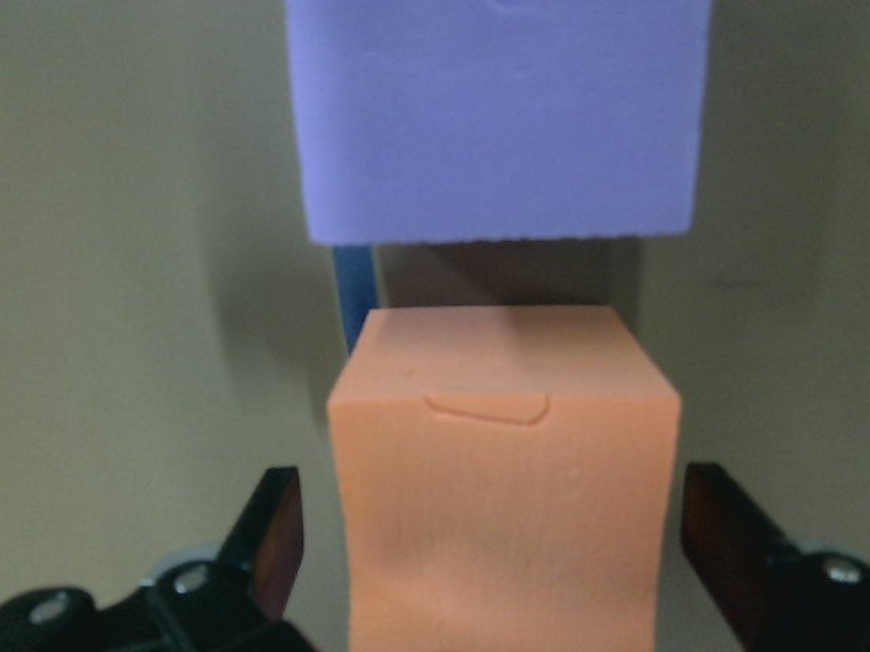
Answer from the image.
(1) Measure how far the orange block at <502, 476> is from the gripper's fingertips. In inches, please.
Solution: 2 in
